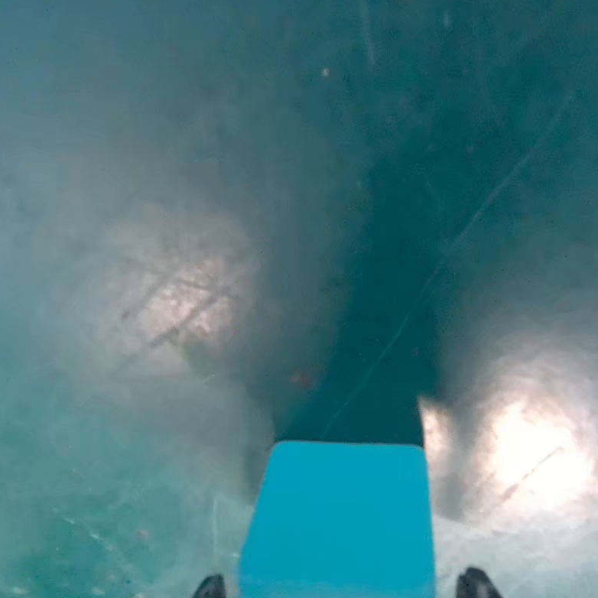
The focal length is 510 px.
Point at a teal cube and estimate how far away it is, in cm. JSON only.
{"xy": [336, 574], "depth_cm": 7.7}
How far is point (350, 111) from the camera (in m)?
0.075
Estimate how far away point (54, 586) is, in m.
0.129
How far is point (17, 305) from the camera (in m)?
0.095
